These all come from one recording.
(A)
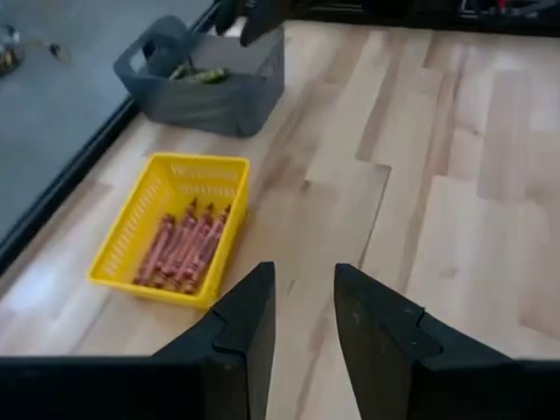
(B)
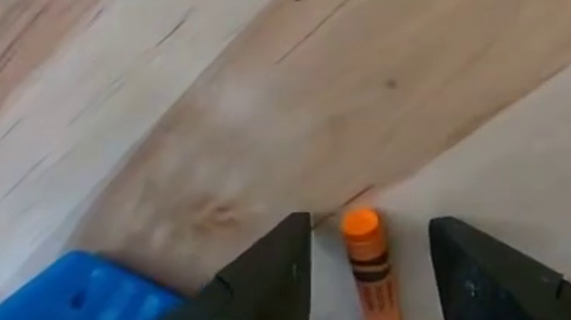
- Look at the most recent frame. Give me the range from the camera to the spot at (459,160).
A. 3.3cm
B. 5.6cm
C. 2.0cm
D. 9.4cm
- D. 9.4cm
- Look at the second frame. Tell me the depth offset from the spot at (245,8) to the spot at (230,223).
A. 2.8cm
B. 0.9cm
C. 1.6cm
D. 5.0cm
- A. 2.8cm
